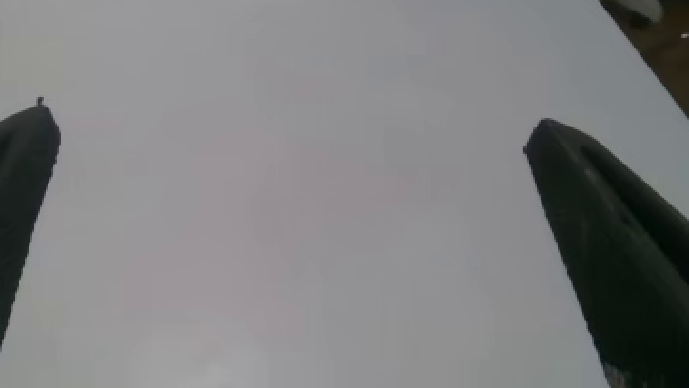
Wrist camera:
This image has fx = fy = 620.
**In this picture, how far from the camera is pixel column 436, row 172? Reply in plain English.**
Looks like 33 cm.

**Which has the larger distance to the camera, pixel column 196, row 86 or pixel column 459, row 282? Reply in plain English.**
Pixel column 196, row 86 lies farther out.

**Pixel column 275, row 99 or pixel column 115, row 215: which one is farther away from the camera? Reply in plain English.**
Pixel column 275, row 99, I'd say.

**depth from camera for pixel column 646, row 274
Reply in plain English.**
Close to 9 cm.

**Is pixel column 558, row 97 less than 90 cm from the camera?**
yes

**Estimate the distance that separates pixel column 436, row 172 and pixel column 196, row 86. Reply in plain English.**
It comes to 14 cm.

